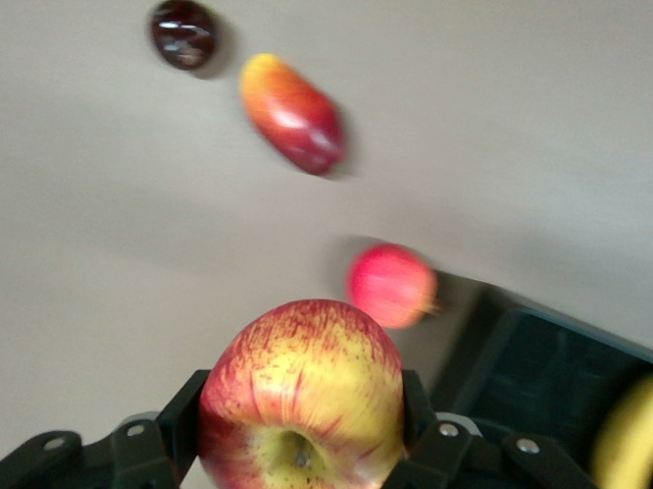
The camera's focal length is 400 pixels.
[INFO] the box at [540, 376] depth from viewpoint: 41.4 cm
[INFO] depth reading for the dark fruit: 34.5 cm
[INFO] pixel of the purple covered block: not in the image
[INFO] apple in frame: true
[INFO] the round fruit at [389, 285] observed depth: 34.4 cm
